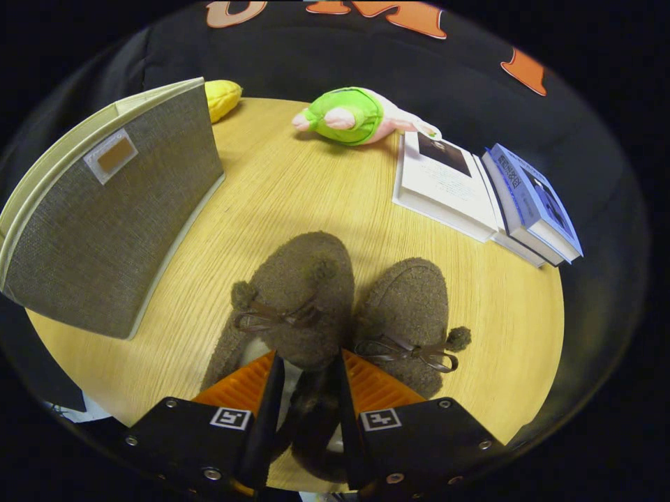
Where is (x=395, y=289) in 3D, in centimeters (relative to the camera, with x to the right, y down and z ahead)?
(4.5, 3.3, 16.5)

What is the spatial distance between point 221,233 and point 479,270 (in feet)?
1.097

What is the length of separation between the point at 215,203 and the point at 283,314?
204 mm

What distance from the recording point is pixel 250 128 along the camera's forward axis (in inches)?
14.46

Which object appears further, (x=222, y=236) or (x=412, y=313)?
(x=222, y=236)

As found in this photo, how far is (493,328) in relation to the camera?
231 millimetres

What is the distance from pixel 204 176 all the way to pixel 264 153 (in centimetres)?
13.0

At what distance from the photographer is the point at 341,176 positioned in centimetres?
31.7

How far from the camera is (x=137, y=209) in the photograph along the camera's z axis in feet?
0.443

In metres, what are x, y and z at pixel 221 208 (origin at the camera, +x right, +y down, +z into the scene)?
(-0.140, -0.062, 0.257)

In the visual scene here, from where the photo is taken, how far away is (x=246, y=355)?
0.415 ft

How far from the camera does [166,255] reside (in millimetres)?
200

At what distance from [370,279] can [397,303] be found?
82mm

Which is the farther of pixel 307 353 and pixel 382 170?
pixel 382 170

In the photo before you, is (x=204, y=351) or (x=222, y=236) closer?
(x=204, y=351)

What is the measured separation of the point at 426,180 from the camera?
292mm

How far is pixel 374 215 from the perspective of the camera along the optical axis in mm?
286
